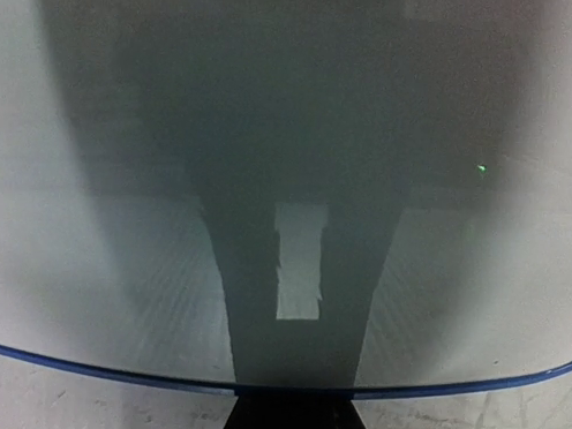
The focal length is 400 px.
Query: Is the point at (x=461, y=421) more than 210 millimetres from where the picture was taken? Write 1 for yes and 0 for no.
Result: 0
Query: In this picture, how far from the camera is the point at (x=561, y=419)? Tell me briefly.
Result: 102 millimetres.
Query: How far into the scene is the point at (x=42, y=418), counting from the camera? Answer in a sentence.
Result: The camera is 98 millimetres from the point at (x=42, y=418).
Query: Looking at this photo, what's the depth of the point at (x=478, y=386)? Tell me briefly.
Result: Approximately 105 millimetres.
